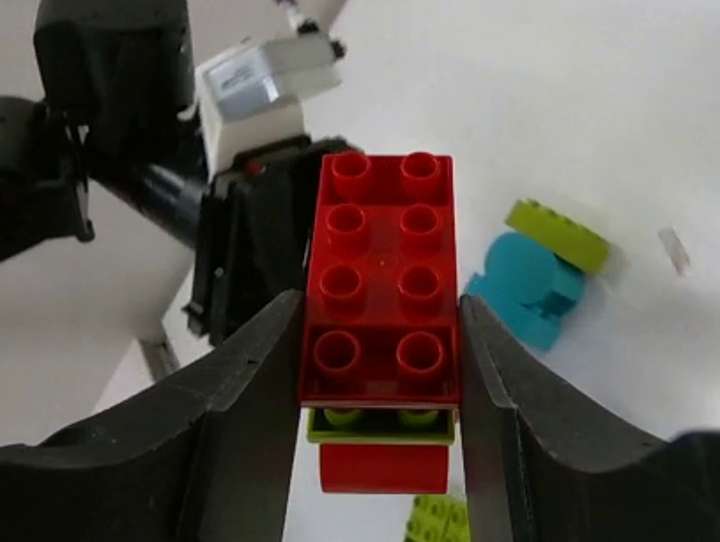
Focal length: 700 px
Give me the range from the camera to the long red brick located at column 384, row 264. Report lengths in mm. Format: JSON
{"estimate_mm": 148}
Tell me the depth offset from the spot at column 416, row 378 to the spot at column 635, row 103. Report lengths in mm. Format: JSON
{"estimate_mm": 320}
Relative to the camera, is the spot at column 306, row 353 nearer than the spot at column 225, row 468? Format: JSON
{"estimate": false}
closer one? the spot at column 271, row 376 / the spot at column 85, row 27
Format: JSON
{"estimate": "spot at column 271, row 376"}
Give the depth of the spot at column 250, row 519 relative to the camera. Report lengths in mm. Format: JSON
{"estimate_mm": 99}
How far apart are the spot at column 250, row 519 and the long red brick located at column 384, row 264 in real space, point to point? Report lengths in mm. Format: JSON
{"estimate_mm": 64}
